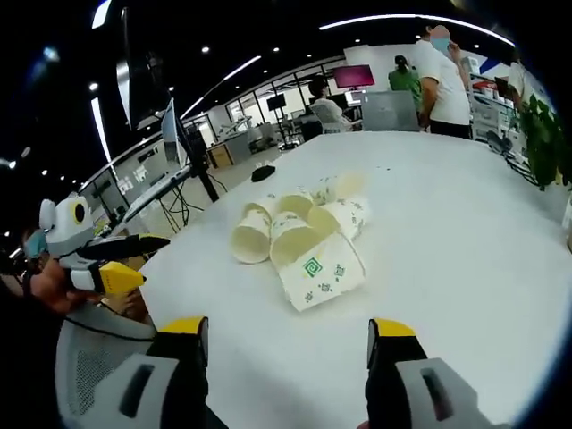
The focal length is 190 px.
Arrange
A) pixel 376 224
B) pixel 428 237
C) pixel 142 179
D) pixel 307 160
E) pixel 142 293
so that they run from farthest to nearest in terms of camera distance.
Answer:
pixel 142 179 → pixel 307 160 → pixel 142 293 → pixel 376 224 → pixel 428 237

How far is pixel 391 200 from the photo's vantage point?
32.9 centimetres

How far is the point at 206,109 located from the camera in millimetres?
4749

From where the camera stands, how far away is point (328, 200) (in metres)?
0.33

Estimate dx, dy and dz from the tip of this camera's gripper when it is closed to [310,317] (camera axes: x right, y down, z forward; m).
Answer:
(0.016, 0.050, 0.074)

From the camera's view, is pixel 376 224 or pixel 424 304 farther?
pixel 376 224

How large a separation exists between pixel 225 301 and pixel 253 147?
506.9cm

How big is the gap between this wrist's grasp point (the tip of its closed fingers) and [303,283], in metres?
0.06

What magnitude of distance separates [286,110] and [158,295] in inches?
204.29

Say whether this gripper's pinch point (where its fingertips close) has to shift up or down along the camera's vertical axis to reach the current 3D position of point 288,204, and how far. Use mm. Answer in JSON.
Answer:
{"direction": "up", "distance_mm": 96}

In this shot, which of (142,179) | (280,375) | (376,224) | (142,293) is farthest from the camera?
(142,179)

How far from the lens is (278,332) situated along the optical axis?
0.20 meters

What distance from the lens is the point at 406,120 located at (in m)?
1.04

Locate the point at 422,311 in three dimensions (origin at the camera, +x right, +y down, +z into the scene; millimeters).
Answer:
(150, 93, 154)

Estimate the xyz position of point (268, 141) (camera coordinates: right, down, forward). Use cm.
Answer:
(-51.0, -236.6, 473.7)

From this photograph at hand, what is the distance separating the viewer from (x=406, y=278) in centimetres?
19.6

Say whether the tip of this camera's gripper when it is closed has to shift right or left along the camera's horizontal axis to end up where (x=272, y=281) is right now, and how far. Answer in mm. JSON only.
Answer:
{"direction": "left", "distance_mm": 33}

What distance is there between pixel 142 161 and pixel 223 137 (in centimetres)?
276.6

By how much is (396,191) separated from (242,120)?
529.8 cm

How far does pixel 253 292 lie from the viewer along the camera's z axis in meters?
0.26

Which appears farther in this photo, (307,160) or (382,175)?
(307,160)

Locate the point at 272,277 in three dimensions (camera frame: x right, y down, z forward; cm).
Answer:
(-2.2, 7.3, 27.1)

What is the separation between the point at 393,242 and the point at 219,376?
0.30 metres

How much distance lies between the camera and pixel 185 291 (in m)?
0.30

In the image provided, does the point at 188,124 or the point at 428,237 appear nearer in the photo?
the point at 428,237

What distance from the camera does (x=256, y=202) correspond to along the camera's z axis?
0.33 meters

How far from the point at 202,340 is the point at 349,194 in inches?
12.36
